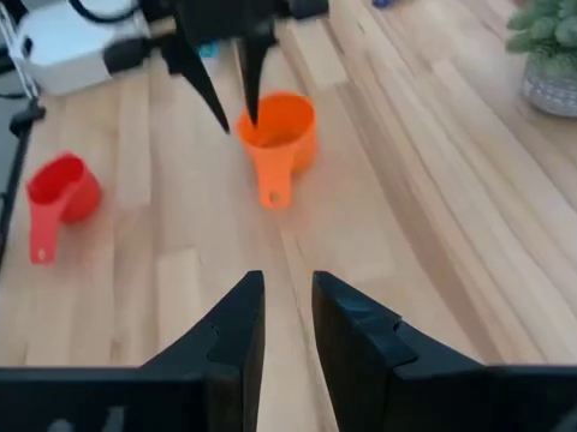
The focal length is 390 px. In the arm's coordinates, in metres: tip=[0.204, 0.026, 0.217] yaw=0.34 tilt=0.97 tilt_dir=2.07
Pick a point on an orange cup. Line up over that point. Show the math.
Orange cup: at (289, 108)
Going straight down, the gripper lands at: (339, 409)
Offset right in the picture ~ -0.015 m
Offset up in the picture ~ 0.283 m
Picture right, in the arm's axes = (cos(yaw), sin(yaw)) = (cos(0.34), sin(0.34)) = (0.943, 0.333)
Picture up, in the arm's axes = (-sin(yaw), cos(yaw)) = (-0.333, 0.943)
Move = offset right * picture right + offset up * picture up = -0.015 * (0.943, 0.333) + 0.283 * (-0.333, 0.943) = (-0.108, 0.262) m
Target = tip + move = (0.204, 0.026) + (-0.108, 0.262) = (0.096, 0.288) m
Distance to move = sqrt((-0.108)**2 + 0.262**2) = 0.283 m
Lined up already (within 0.02 m)? 0.283 >= 0.02, so no
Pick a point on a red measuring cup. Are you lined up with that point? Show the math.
Red measuring cup: at (67, 209)
Going straight down, the gripper lands at: (339, 409)
Offset right in the picture ~ -0.280 m
Offset up in the picture ~ 0.214 m
Picture right, in the arm's axes = (cos(yaw), sin(yaw)) = (cos(0.34), sin(0.34)) = (0.943, 0.333)
Picture up, in the arm's axes = (-sin(yaw), cos(yaw)) = (-0.333, 0.943)
Move = offset right * picture right + offset up * picture up = -0.280 * (0.943, 0.333) + 0.214 * (-0.333, 0.943) = (-0.335, 0.109) m
Target = tip + move = (0.204, 0.026) + (-0.335, 0.109) = (-0.131, 0.135) m
Distance to move = sqrt((-0.335)**2 + 0.109**2) = 0.352 m
Lined up (within 0.02 m)? 0.352 >= 0.02, so no
